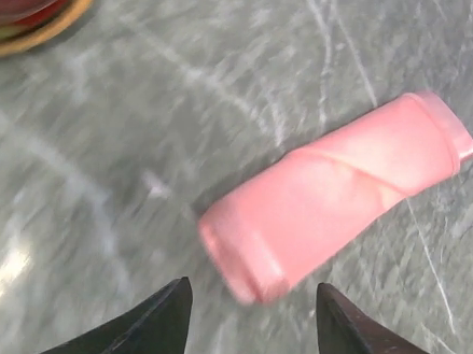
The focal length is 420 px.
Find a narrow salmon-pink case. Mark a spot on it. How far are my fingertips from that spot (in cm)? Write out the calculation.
Where the fingertips would meet: pixel (252, 291), depth ≈ 14.9 cm
Narrow salmon-pink case: pixel (335, 196), depth ≈ 32.7 cm
Forward = object depth - fingertip depth = 32.7 - 14.9 = 17.8 cm
Right of the fingertips ≈ 5.7 cm
Down from the fingertips ≈ -5.3 cm
Total distance = √(forward² + right² + down²) = √(17.8² + 5.7² + (-5.3)²) = 19.4 cm
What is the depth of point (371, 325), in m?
0.102
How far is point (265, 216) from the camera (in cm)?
29.6
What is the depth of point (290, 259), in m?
0.301
